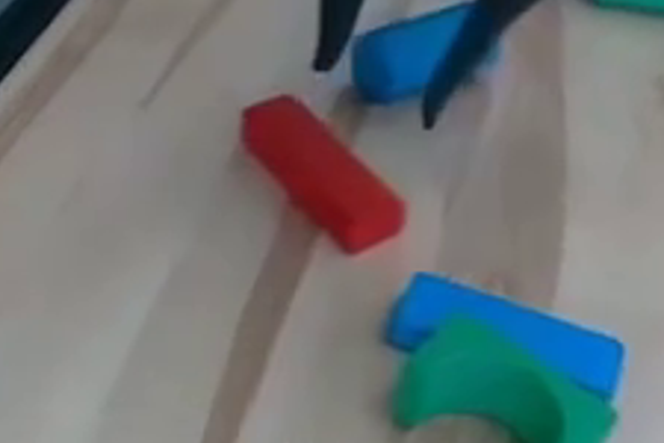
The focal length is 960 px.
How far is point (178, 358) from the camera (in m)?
0.308
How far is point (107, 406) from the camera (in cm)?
29.2
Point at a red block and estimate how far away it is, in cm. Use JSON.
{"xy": [343, 196], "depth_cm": 35.1}
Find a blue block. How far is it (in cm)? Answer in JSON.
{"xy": [579, 355], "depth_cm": 31.5}
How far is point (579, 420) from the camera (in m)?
0.279
